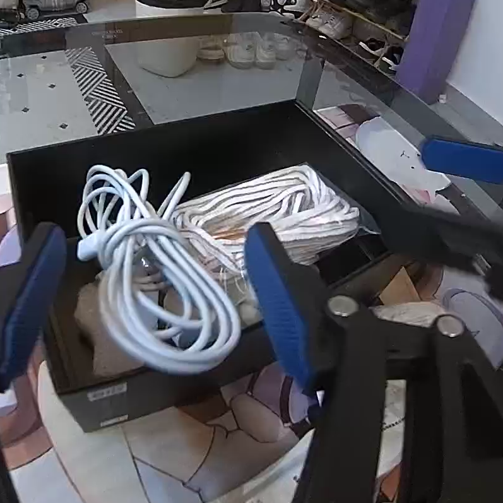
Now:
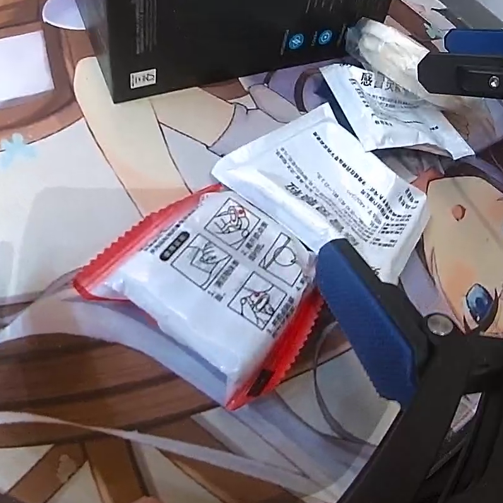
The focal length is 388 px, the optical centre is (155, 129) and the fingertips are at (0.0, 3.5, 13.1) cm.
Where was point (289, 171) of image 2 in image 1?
out of view
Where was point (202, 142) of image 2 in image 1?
[178, 478]
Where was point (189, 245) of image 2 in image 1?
out of view
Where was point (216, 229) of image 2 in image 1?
out of view
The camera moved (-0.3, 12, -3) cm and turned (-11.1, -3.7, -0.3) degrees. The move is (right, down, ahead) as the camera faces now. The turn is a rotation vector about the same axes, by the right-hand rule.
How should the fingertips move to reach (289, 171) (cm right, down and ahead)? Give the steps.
Match in image 1: out of view, so can't triangulate
Estimated depth ~ 14.4 cm
Right of the camera ~ 5.2 cm
Down from the camera ~ 1.7 cm
Offset = (right, down, depth) - fingertips = (5.2, 1.7, 14.4) - (0.0, 3.5, 13.1) = (5.2, -1.8, 1.3) cm
If I closed now, would that point be between the fingertips? no
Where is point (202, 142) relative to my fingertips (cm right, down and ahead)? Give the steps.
Match in image 1: (178, 478)
Lens distortion: too large to triangulate
Estimated depth ~ 17.2 cm
Right of the camera = (x - centre x) * depth / focal length = (202 - 155) * 17.2 / 388 = 2.1 cm
Down from the camera = (y - centre y) * depth / focal length = (142 - 129) * 17.2 / 388 = 0.6 cm
Offset = (right, down, depth) - fingertips = (2.1, 0.6, 17.2) - (0.0, 3.5, 13.1) = (2.1, -2.9, 4.1) cm
If I closed now, would that point be between the fingertips? no
